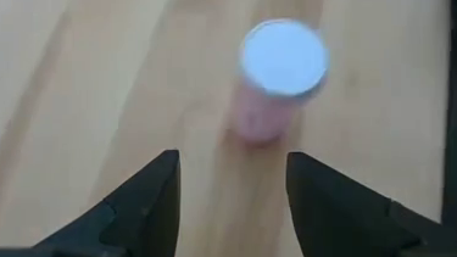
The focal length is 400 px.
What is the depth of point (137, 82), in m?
0.186
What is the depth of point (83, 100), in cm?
18.2
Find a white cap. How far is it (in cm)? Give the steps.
Pixel: (284, 56)
Endpoints: (240, 57), (328, 57)
Size in pixels = 328 - 240 = 88 px
Actual size ≈ 2.8 cm
Distance from the camera = focal length × actual size / size in pixels = 400 × 2.8 / 88 = 12.7 cm
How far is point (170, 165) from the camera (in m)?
0.096
